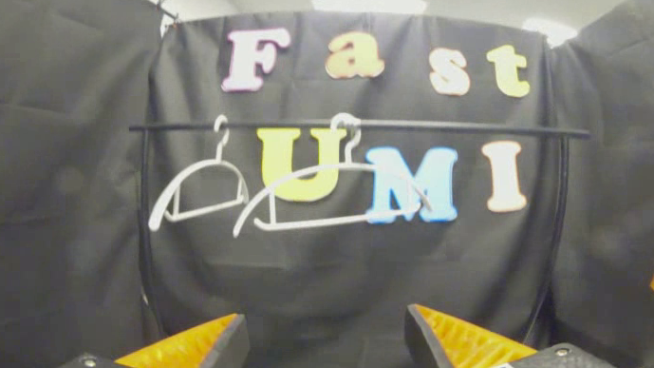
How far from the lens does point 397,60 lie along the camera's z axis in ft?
3.780

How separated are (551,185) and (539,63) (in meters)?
0.676

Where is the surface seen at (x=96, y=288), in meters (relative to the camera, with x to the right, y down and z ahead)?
(-0.820, 0.449, 0.792)

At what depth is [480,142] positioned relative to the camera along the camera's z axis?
1115 mm

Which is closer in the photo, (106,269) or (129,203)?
(106,269)

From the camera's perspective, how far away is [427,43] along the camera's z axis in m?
1.146

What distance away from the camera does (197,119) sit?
1136 mm

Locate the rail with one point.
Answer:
(364,125)

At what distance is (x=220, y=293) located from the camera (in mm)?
1047

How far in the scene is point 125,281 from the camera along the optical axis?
91.9cm

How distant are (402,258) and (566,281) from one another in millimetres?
697

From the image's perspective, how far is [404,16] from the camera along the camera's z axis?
1155 mm

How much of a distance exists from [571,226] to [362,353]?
1003mm

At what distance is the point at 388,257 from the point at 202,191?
0.760m

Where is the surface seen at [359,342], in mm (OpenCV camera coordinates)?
(129, 720, 1050)

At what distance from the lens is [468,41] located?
113.3cm
